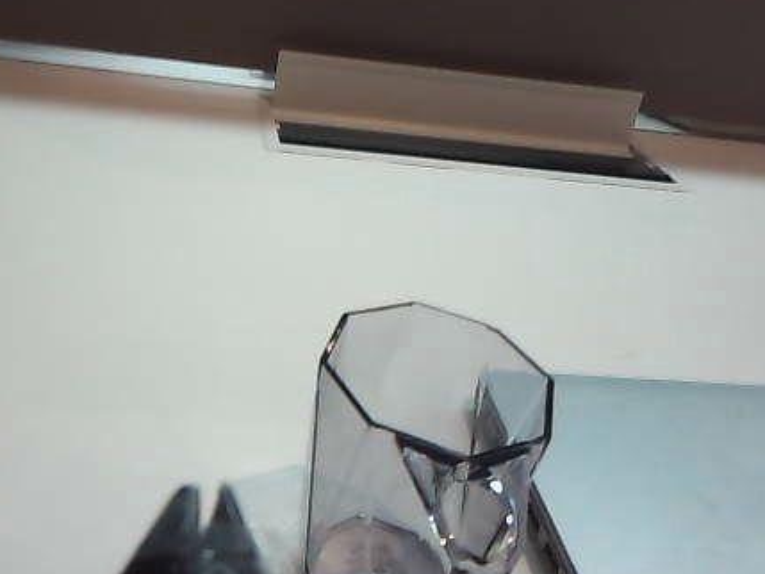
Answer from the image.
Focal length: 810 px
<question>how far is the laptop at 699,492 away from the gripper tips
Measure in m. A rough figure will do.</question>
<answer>0.34 metres</answer>
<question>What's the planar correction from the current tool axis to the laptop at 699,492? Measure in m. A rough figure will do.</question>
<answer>right 0.19 metres / down 0.21 metres</answer>
